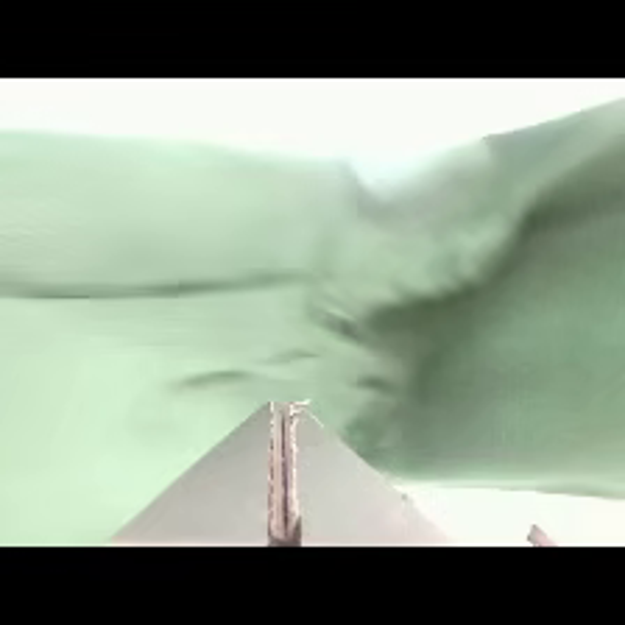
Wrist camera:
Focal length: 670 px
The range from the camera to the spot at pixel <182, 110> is 26.7cm.
